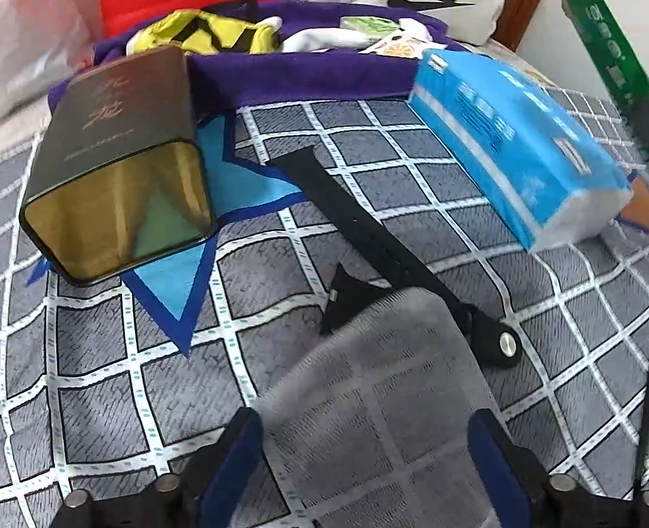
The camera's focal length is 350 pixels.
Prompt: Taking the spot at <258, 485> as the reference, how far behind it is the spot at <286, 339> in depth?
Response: Depth difference is 3.0 cm.

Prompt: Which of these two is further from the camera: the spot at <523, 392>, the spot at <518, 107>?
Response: The spot at <518, 107> is more distant.

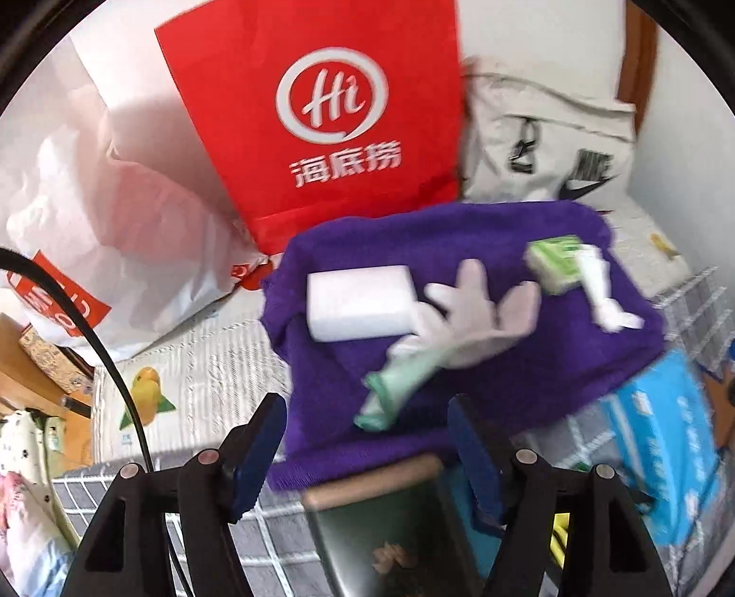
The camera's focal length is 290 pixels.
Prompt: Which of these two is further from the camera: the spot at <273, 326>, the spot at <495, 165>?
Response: The spot at <495, 165> is more distant.

